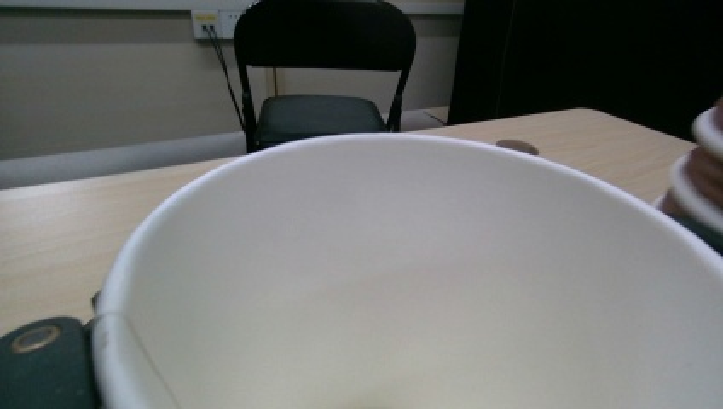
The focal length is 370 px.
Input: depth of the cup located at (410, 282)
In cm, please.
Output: ~11.1 centimetres.
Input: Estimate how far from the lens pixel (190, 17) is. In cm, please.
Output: ~120.4 centimetres.
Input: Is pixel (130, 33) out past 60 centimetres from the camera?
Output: Yes.
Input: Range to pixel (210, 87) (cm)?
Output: ~134.2 centimetres.
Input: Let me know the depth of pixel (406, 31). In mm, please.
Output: ~884 millimetres.
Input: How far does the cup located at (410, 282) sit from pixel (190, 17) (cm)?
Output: ~139.1 centimetres.
